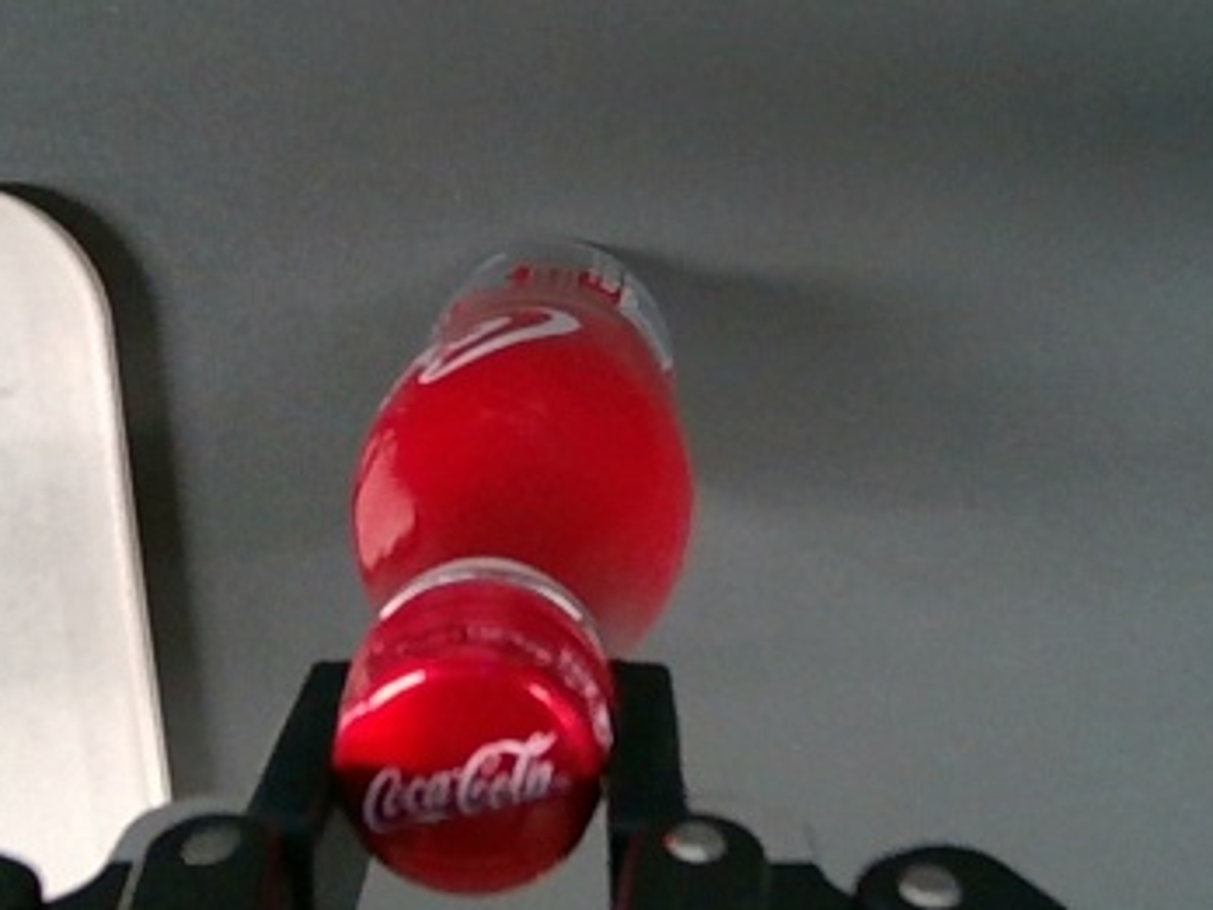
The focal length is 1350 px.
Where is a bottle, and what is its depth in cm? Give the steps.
Location: (524, 472)
Edge pixels: (355, 557), (675, 579)
Span in the image = √((675 − 355)² + (579 − 557)²) = 321 px
Actual span ≈ 4.5 cm
Distance = focal length × actual span ÷ span in the image = 1350 × 4.5 ÷ 321 = 18.9 cm
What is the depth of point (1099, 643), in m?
0.311
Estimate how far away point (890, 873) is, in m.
0.104
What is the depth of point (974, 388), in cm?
30.2
